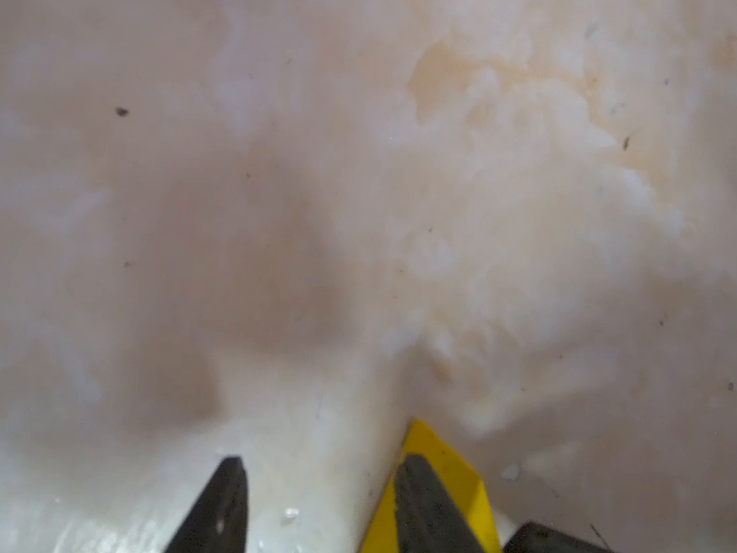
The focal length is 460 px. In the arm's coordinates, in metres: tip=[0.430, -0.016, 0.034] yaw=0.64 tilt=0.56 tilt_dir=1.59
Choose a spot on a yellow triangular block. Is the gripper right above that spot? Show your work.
Yellow triangular block: pixel (473, 484)
Going straight down, the gripper lands at: (290, 437)
Error right in the image ≈ 0.036 m
Error up in the image ≈ -0.004 m
Image right, in the arm's axes = (cos(yaw), sin(yaw)) = (cos(0.64), sin(0.64)) = (0.802, 0.597)
Image up, in the arm's axes = (-sin(yaw), cos(yaw)) = (-0.597, 0.802)
Move = error right * image right + error up * image up = 0.036 * (0.802, 0.597) + (-0.004) * (-0.597, 0.802) = (0.031, 0.018) m
Target = tip + move = (0.430, -0.016) + (0.031, 0.018) = (0.461, 0.002) m
Length of the move = sqrt(0.031^2 + 0.018^2) = 0.036 m
Lined up (within 0.02 m)? 0.036 >= 0.02, so no
